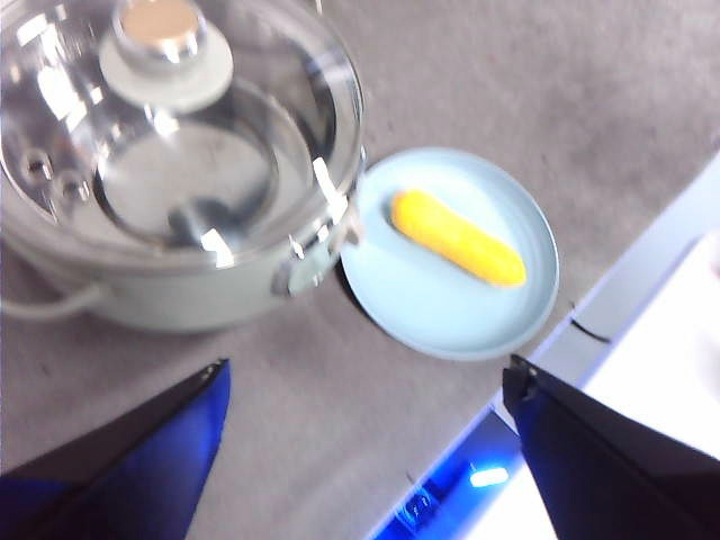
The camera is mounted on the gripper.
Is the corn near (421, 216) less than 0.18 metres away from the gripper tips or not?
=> no
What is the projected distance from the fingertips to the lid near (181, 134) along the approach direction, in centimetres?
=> 29.5 centimetres
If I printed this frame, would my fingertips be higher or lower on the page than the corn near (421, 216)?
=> lower
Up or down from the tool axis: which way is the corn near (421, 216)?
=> down
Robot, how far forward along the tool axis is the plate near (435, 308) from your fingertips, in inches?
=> 10.9 inches
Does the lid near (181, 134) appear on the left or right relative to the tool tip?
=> left
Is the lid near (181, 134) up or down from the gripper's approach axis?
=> up
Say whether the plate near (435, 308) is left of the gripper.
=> no
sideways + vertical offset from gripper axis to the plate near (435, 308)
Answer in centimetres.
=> 5.7 centimetres to the right, 11.0 centimetres down
